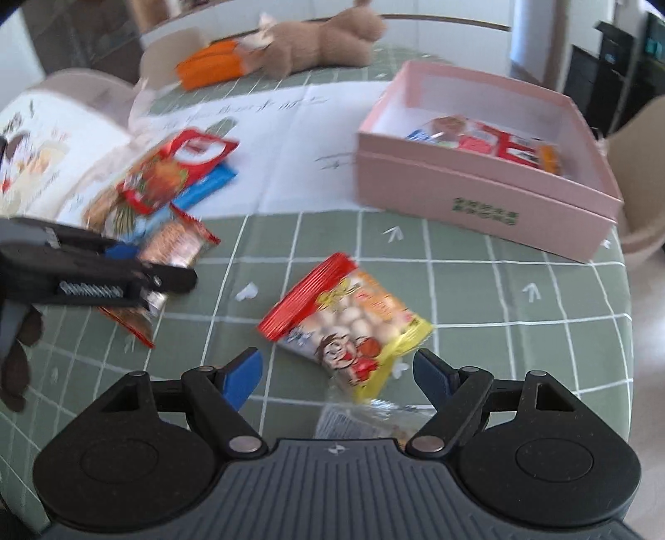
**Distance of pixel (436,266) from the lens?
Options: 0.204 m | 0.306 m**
0.204 m

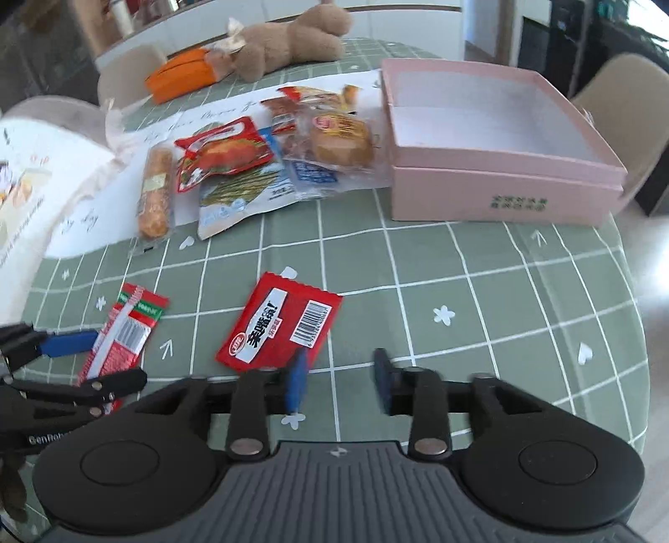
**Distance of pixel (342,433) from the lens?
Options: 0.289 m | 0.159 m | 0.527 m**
0.159 m

